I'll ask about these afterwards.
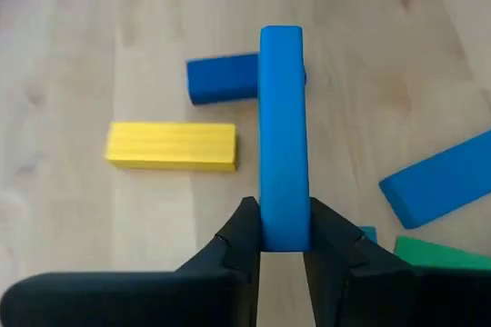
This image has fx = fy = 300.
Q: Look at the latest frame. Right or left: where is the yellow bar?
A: Left.
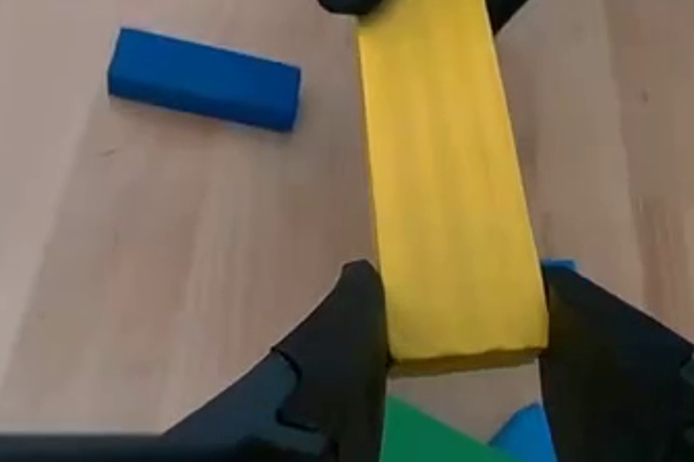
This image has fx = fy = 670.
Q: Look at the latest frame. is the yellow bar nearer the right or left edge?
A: Right.
